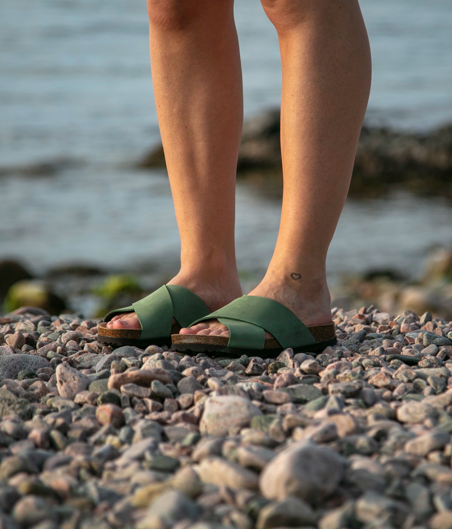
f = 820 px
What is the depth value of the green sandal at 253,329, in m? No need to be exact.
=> 1.20
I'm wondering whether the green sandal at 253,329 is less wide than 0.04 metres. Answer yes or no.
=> No.
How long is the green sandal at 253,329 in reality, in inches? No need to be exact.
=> 9
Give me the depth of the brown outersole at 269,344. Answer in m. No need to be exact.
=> 1.21
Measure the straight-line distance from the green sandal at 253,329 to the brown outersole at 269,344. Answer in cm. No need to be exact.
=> 3
